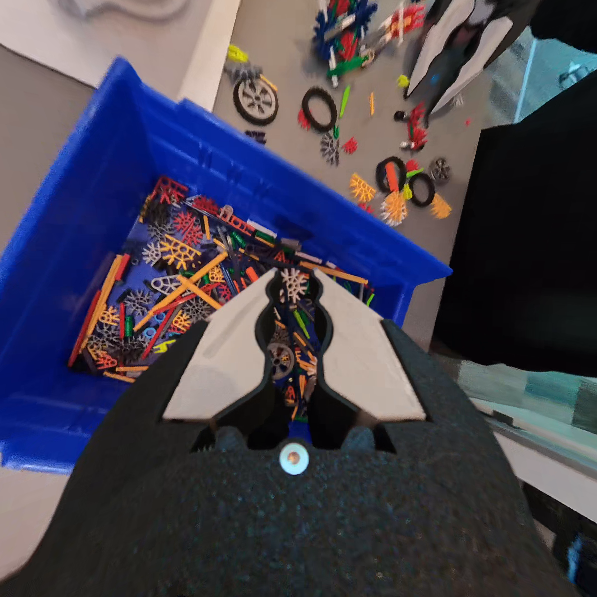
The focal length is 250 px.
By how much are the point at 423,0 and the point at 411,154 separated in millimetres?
213

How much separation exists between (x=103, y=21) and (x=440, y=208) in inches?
16.14

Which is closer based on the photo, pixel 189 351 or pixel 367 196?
pixel 189 351

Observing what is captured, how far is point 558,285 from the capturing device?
0.291 meters

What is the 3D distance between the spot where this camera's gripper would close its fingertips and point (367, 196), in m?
0.214

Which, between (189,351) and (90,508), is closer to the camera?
(90,508)

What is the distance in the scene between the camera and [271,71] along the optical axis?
10.54 inches

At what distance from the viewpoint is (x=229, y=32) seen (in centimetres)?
24.8

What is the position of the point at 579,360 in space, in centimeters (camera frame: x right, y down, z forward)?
(34.5, 7.6, 30.7)

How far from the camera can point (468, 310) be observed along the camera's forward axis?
40.7 cm

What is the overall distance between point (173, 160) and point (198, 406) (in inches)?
8.17

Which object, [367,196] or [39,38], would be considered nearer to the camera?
[39,38]

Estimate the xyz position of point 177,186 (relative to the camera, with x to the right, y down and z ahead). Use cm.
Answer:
(-11.1, -10.2, 22.9)

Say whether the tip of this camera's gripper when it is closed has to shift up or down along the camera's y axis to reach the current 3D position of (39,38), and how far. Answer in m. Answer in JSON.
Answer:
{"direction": "up", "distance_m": 0.187}

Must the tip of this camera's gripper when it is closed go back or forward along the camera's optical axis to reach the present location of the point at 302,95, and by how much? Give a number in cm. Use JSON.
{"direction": "forward", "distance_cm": 13.0}

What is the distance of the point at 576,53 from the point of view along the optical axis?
223.8 centimetres

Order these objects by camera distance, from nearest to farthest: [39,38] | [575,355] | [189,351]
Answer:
[189,351] → [39,38] → [575,355]

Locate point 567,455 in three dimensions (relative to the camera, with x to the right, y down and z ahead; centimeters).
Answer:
(128.8, 75.2, 119.8)

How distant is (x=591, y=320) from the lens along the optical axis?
10.79 inches

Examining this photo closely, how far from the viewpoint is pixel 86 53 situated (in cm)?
20.6

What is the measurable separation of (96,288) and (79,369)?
0.067m

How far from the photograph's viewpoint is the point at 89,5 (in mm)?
203

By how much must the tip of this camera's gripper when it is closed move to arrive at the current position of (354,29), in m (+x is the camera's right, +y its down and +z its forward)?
(0.062, -0.282, 0.125)

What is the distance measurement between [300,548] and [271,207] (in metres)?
0.219

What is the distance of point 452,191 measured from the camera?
0.375 meters

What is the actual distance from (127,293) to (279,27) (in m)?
0.320

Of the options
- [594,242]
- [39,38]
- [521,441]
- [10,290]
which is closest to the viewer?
[10,290]
